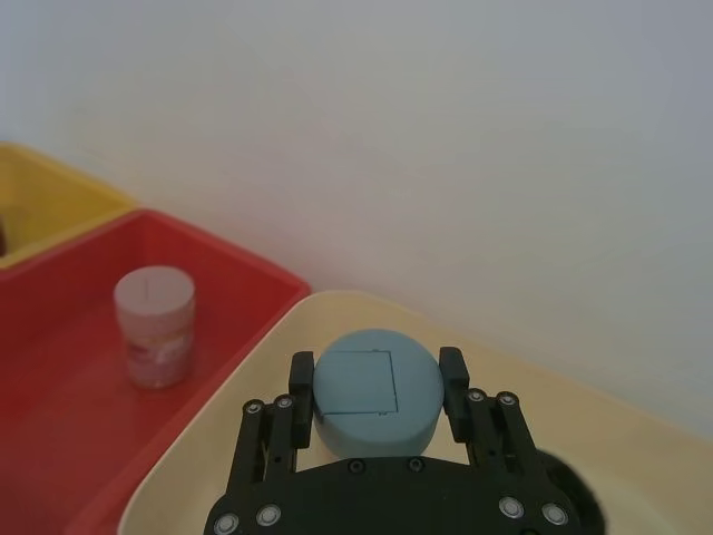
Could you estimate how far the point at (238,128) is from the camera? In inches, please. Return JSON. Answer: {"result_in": 15.8}
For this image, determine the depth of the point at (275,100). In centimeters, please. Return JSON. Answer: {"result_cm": 37.4}
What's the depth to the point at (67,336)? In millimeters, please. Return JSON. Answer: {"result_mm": 356}
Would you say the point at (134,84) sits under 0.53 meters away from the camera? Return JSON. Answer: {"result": true}
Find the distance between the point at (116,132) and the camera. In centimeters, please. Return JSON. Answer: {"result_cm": 45.6}
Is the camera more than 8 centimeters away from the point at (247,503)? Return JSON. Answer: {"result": true}
